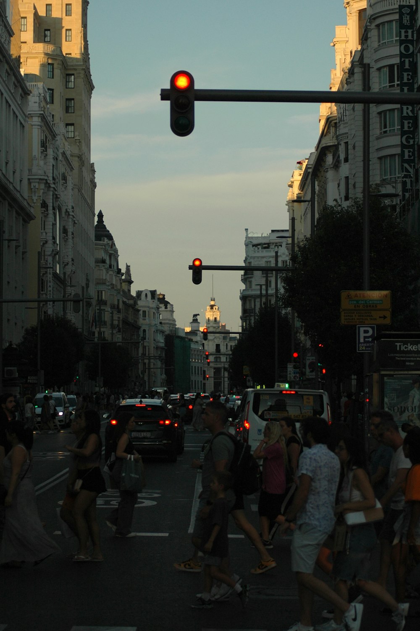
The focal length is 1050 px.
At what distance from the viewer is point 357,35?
252 ft

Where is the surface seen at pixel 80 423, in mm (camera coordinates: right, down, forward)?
(-1433, 1200, 11648)

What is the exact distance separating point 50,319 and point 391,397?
56190mm

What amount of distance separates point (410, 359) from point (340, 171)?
4687 centimetres

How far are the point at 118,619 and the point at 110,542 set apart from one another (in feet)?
15.1

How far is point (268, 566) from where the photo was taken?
34.8 ft

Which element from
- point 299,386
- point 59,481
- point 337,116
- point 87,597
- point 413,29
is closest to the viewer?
point 87,597

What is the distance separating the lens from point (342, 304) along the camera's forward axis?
2133 centimetres

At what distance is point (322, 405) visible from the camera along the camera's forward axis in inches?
774

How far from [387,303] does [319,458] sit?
13836 millimetres

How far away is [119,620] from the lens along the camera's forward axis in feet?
27.0

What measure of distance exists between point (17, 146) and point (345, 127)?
2612cm

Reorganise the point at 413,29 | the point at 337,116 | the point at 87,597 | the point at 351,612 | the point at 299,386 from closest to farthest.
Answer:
1. the point at 351,612
2. the point at 87,597
3. the point at 413,29
4. the point at 299,386
5. the point at 337,116

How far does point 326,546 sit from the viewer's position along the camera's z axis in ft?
28.0

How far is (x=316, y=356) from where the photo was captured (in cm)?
4406

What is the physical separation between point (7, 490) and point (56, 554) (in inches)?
58.8

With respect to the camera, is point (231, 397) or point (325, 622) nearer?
point (325, 622)

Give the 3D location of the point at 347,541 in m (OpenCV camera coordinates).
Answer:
(1.02, 1.67, 7.76)

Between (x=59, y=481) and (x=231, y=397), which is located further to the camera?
(x=231, y=397)

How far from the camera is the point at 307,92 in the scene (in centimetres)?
1196

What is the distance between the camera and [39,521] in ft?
35.4

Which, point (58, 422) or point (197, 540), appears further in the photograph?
point (58, 422)

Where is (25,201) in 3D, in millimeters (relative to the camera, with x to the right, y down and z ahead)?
(-13950, -8618, 79312)
